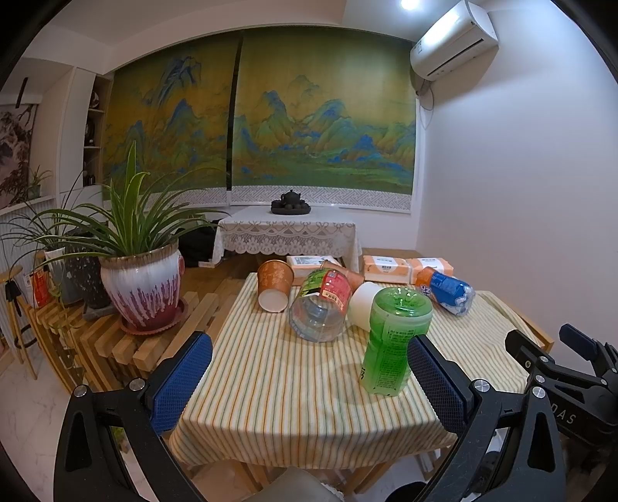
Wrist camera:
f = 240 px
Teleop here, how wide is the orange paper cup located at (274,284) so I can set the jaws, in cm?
6.1 centimetres
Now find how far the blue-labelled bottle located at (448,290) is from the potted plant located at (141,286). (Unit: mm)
543 millimetres
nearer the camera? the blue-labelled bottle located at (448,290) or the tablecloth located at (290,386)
the tablecloth
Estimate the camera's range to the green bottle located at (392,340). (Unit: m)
0.216 metres
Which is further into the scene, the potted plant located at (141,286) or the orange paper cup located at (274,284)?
the orange paper cup
